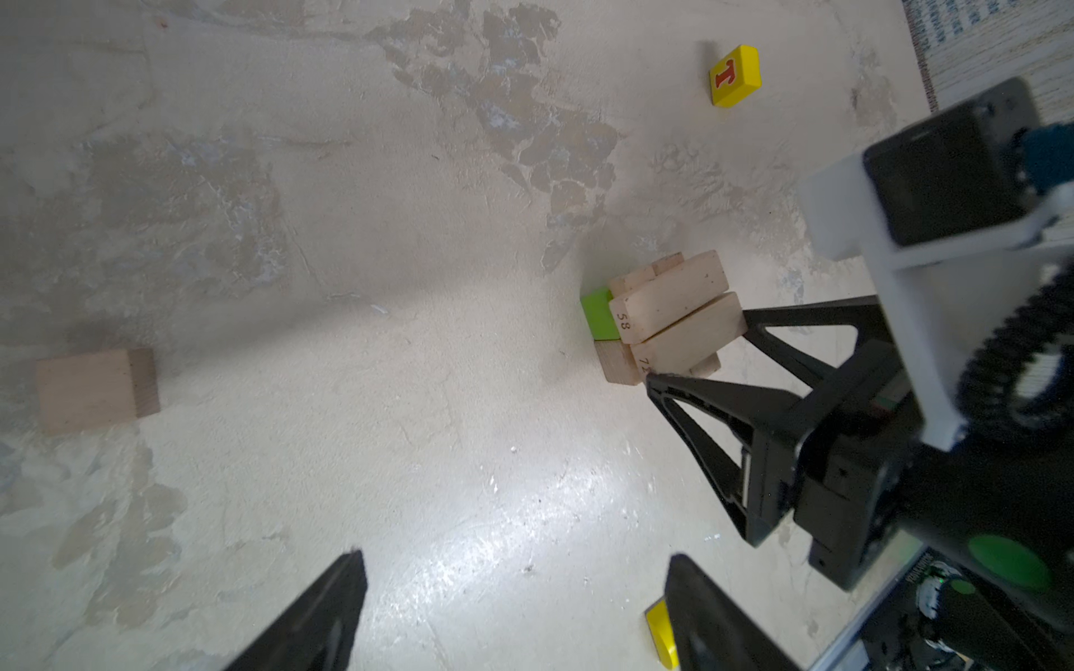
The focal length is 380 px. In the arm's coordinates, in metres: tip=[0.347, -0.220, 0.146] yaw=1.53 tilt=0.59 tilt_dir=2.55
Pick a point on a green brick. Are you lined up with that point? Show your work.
Green brick: at (598, 314)
Going straight down, the gripper lands at: (436, 424)
Error right in the picture ≈ 0.103 m
Error up in the picture ≈ 0.060 m
Picture right, in the arm's axes = (cos(yaw), sin(yaw)) = (cos(1.53), sin(1.53)) = (0.041, 0.999)
Picture up, in the arm's axes = (-sin(yaw), cos(yaw)) = (-0.999, 0.041)
Move = error right × picture right + error up × picture up = 0.103 × (0.041, 0.999) + 0.060 × (-0.999, 0.041) = (-0.056, 0.105) m
New position = tip + move = (0.347, -0.220) + (-0.056, 0.105) = (0.291, -0.115) m
Distance to move = √((-0.056)² + 0.105²) = 0.119 m
Lined up (within 0.02 m)? 0.119 ≥ 0.02, so no
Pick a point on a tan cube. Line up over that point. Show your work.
Tan cube: at (97, 390)
Going straight down, the gripper lands at: (436, 424)
Error right in the picture ≈ -0.140 m
Error up in the picture ≈ 0.027 m
Picture right, in the arm's axes = (cos(yaw), sin(yaw)) = (cos(1.53), sin(1.53)) = (0.041, 0.999)
Picture up, in the arm's axes = (-sin(yaw), cos(yaw)) = (-0.999, 0.041)
Move = error right × picture right + error up × picture up = -0.140 × (0.041, 0.999) + 0.027 × (-0.999, 0.041) = (-0.033, -0.139) m
New position = tip + move = (0.347, -0.220) + (-0.033, -0.139) = (0.314, -0.359) m
Distance to move = √((-0.033)² + (-0.139)²) = 0.143 m
Already lined up (within 0.02 m)? 0.143 ≥ 0.02, so no
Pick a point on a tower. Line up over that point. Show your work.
Tower: at (663, 314)
Going straight down, the gripper lands at: (436, 424)
Error right in the picture ≈ 0.118 m
Error up in the picture ≈ 0.058 m
Picture right, in the arm's axes = (cos(yaw), sin(yaw)) = (cos(1.53), sin(1.53)) = (0.041, 0.999)
Picture up, in the arm's axes = (-sin(yaw), cos(yaw)) = (-0.999, 0.041)
Move = error right × picture right + error up × picture up = 0.118 × (0.041, 0.999) + 0.058 × (-0.999, 0.041) = (-0.053, 0.120) m
New position = tip + move = (0.347, -0.220) + (-0.053, 0.120) = (0.294, -0.100) m
Distance to move = √((-0.053)² + 0.120²) = 0.131 m
Already lined up (within 0.02 m)? 0.131 ≥ 0.02, so no
